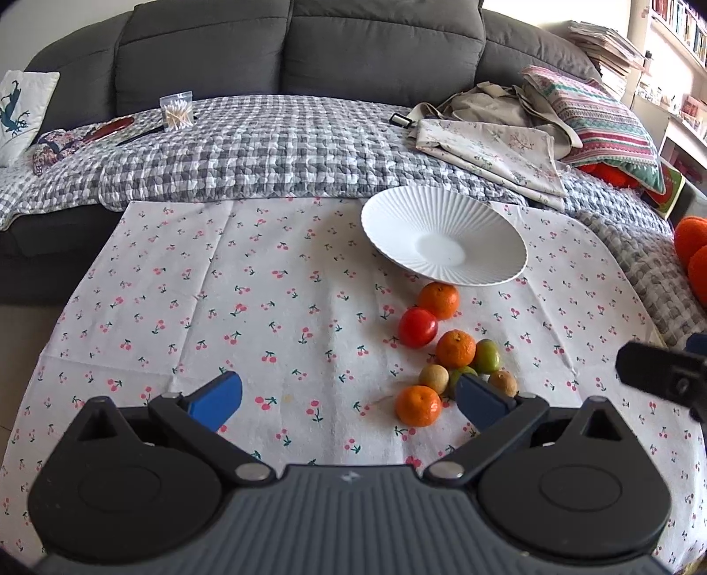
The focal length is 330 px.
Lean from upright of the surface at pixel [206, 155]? 65 deg
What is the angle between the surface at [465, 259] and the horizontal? 14 deg
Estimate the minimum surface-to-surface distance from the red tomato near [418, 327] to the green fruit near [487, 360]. 0.04 m
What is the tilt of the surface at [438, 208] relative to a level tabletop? 27 deg
